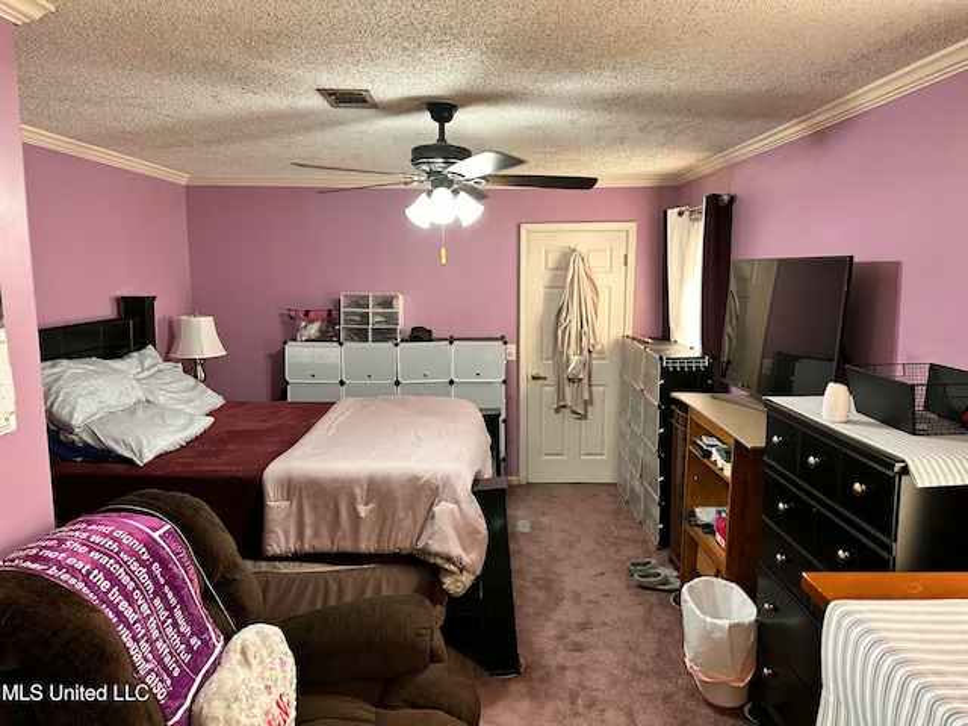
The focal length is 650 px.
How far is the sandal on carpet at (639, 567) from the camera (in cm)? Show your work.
Endpoints: (625, 570), (656, 562)
Real size ≈ 18.7 cm
Apparent size = √((656 - 625)² + (570 - 562)²) = 32 px
Distance from the camera = focal length × real size / apparent size = 650 × 18.7 / 32 = 379.8 cm
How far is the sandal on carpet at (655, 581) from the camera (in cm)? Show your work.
Endpoints: (631, 577), (679, 580)
Real size ≈ 26.4 cm
Apparent size = √((679 - 631)² + (580 - 577)²) = 48 px
Distance from the camera = focal length × real size / apparent size = 650 × 26.4 / 48 = 357.5 cm
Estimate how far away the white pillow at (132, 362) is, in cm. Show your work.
Endpoints: (108, 364), (153, 346)
Real size ≈ 29.3 cm
Apparent size = √((153 - 108)² + (364 - 346)²) = 48 px
Distance from the camera = focal length × real size / apparent size = 650 × 29.3 / 48 = 396.8 cm
